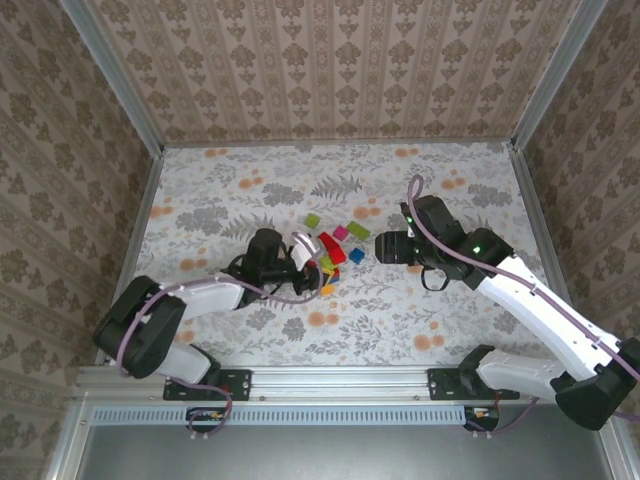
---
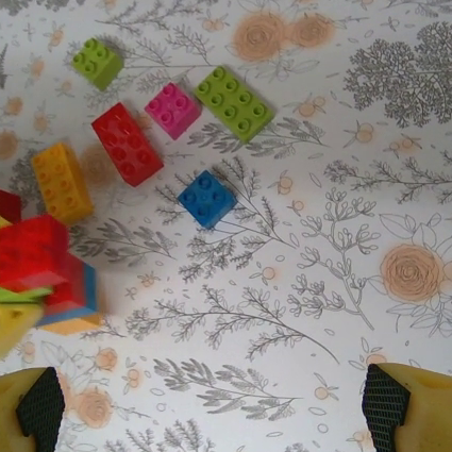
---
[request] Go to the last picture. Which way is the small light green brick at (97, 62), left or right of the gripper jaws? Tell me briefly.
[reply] Left for the small light green brick at (97, 62).
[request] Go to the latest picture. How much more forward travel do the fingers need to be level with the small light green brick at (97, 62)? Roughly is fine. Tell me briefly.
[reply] 31 cm or so.
